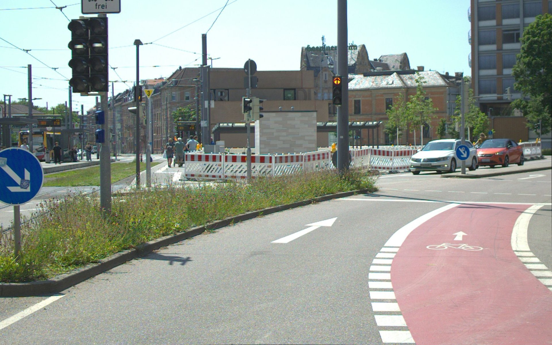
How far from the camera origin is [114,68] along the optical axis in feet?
46.6

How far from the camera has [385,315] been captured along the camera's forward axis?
8.91 m

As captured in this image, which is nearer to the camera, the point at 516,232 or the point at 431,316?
the point at 431,316

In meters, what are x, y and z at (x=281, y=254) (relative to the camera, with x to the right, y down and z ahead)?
(0.09, 1.16, 13.53)

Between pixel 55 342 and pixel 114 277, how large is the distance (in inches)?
138

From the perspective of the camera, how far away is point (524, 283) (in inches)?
433

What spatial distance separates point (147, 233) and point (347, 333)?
656 centimetres

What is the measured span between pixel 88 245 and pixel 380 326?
4169 millimetres

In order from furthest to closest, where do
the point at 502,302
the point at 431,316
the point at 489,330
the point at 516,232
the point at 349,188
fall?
1. the point at 349,188
2. the point at 516,232
3. the point at 502,302
4. the point at 431,316
5. the point at 489,330

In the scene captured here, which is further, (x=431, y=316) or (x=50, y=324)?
(x=431, y=316)

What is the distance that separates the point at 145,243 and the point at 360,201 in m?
11.5

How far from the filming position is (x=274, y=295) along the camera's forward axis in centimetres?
1002

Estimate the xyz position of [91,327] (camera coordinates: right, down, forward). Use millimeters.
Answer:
(-1521, 1312, 8209)

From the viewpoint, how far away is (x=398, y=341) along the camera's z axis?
7.78 m

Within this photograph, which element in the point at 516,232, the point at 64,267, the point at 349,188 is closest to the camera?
the point at 64,267

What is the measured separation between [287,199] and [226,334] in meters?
13.4

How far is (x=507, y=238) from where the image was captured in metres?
16.0

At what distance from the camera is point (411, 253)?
13.9m

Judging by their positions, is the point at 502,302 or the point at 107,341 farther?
the point at 502,302

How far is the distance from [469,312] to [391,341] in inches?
67.2

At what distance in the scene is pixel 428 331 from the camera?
816 cm

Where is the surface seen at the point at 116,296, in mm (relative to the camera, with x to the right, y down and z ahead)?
(-1590, 1273, 9919)

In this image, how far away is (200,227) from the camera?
15.9 metres
